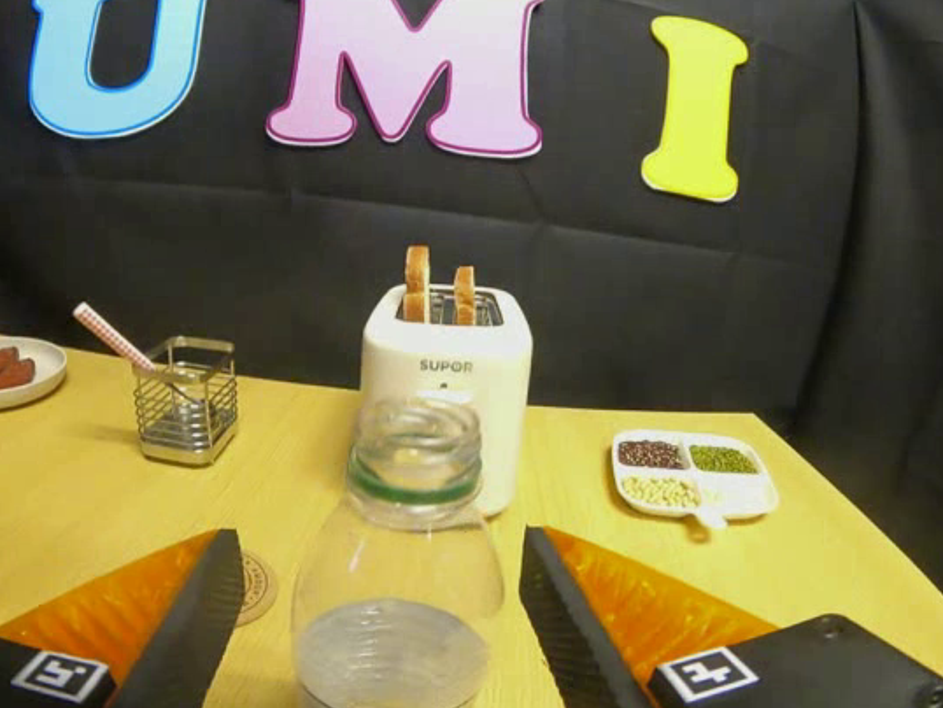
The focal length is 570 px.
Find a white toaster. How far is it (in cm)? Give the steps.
Position in the image: (425, 358)
Edges: (361, 388), (527, 405)
Apparent size = √((527 − 361)² + (405 − 388)²) = 167 px
True size ≈ 11.1 cm
Depth = focal length × true size ÷ apparent size = 570 × 11.1 ÷ 167 = 37.9 cm
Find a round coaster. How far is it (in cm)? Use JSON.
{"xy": [262, 582], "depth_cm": 29.4}
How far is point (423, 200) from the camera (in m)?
0.680
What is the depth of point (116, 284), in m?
0.740
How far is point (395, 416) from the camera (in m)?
0.139
